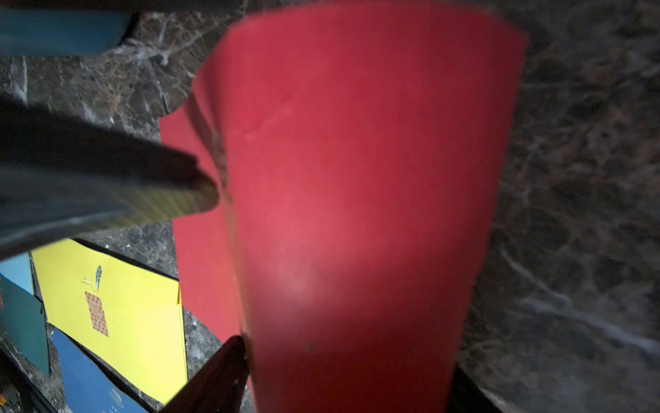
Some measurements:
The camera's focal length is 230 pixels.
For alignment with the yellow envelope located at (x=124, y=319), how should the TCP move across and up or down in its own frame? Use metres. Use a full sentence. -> The in-plane displacement from the gripper axis to the yellow envelope located at (x=124, y=319) amounts to 0.167 metres to the left and 0.070 metres down.
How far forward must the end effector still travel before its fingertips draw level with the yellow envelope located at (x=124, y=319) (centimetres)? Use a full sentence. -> The fingertips would draw level with the yellow envelope located at (x=124, y=319) after a forward move of 6.9 centimetres.
